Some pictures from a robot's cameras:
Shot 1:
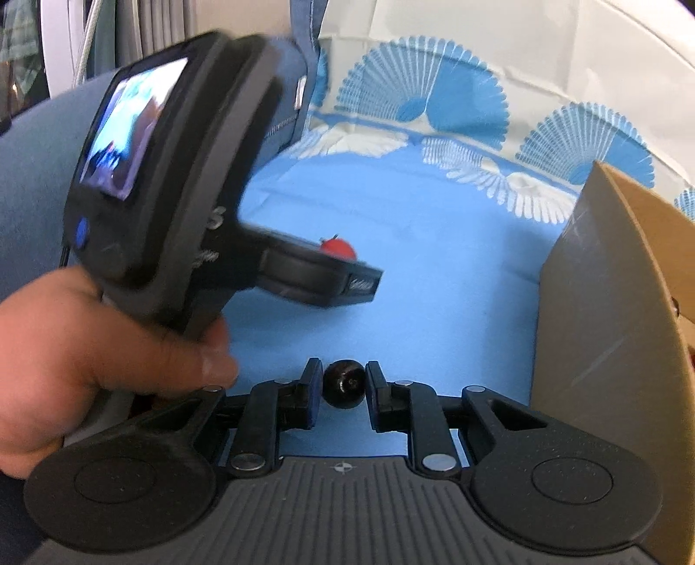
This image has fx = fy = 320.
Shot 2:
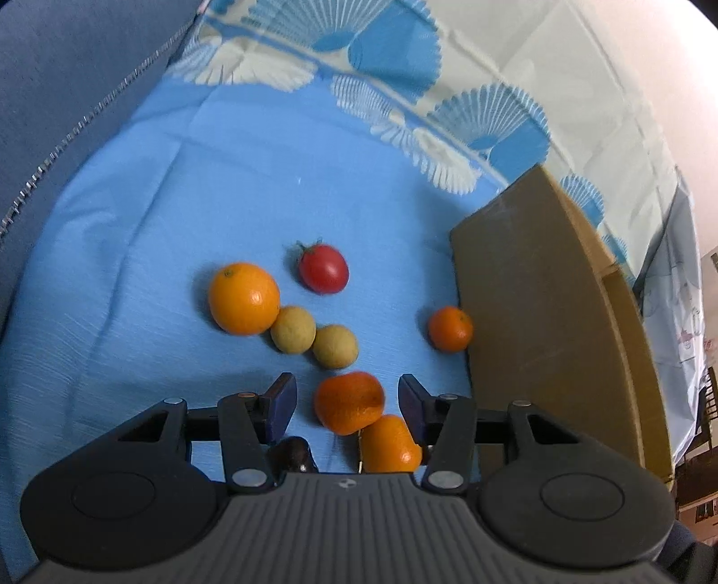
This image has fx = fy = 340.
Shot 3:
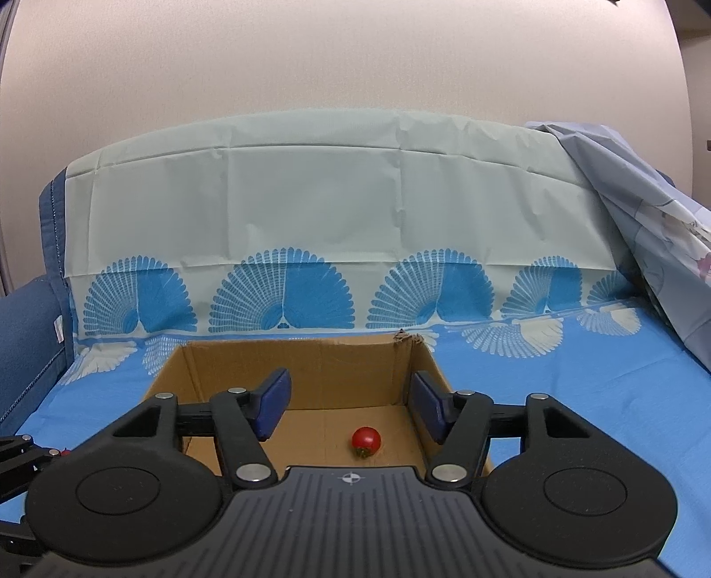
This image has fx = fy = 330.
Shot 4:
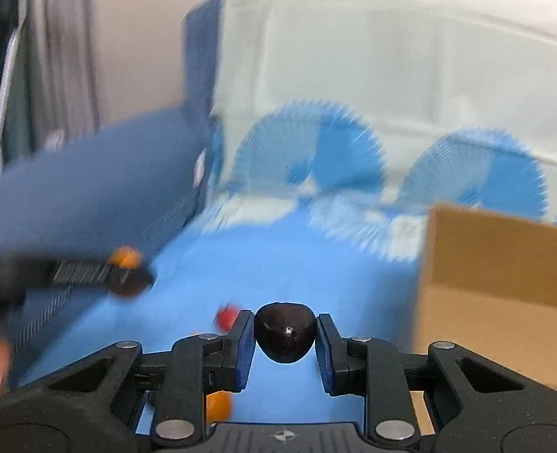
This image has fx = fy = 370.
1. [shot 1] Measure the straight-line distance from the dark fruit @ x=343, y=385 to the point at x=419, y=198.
289mm.
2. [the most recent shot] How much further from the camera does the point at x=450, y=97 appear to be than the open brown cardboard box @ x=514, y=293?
171mm.
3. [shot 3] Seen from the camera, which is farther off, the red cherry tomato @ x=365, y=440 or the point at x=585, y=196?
The point at x=585, y=196.
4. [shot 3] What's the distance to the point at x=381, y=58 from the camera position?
654mm.
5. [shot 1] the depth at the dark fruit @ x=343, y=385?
124mm.
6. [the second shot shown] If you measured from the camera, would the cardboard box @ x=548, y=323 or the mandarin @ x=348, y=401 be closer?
The mandarin.
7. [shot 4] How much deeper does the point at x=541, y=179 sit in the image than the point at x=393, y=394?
461mm.
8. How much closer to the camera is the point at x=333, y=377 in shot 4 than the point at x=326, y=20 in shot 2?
218mm.
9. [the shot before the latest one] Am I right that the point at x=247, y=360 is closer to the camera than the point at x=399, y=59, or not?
Yes.
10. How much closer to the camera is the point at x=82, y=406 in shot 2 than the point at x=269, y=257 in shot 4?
417mm.
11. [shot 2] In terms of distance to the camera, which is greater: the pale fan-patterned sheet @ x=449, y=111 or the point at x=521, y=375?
The pale fan-patterned sheet @ x=449, y=111.
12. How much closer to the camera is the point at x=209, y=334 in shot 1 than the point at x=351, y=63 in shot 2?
237mm.
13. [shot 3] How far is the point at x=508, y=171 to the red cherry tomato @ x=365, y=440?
622mm.
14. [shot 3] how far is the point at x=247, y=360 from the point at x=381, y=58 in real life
743mm.
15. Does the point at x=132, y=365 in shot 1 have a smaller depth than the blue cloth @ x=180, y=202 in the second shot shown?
Yes.
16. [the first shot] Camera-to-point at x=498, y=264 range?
300mm.
